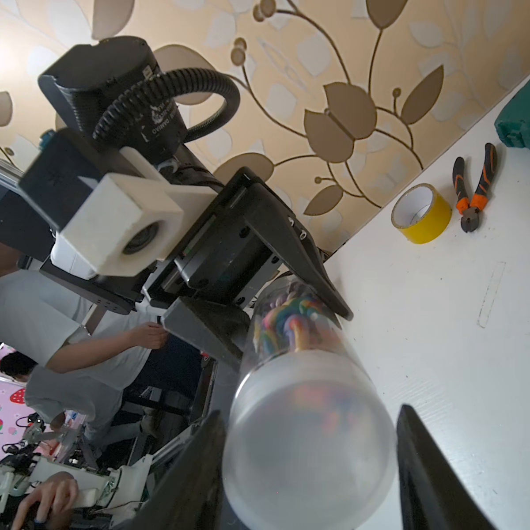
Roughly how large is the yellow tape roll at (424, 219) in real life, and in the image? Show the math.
Actual size ≈ 10.0 cm
Edges: (402, 195), (440, 233)
Size in the image = √((440 - 402)² + (233 - 195)²) = 54 px
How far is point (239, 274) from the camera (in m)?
0.208
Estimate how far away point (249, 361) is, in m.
0.109
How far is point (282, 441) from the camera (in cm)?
8.3
